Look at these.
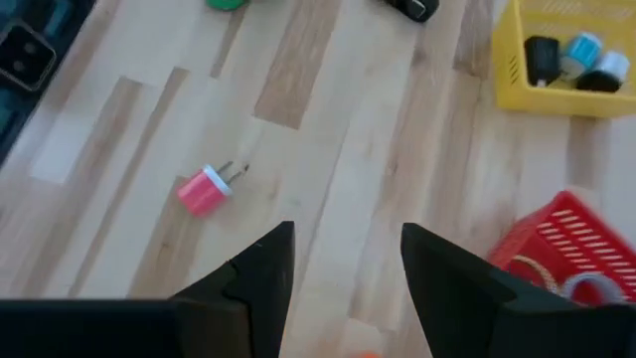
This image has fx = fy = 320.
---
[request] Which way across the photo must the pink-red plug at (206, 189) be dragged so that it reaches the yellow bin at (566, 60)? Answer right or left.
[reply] Right.
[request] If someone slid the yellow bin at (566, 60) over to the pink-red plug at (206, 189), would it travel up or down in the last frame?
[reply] Down.
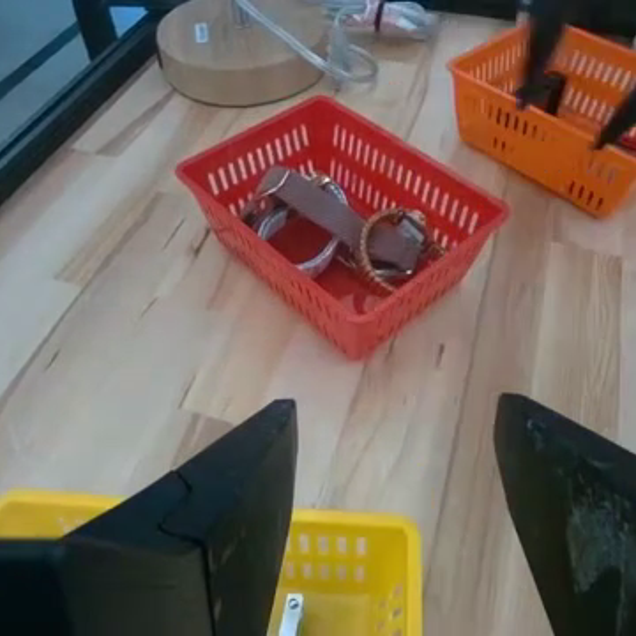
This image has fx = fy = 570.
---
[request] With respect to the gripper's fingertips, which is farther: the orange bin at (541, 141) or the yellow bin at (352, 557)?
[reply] The orange bin.
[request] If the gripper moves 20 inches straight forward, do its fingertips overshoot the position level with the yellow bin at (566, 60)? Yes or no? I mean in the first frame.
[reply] Yes.
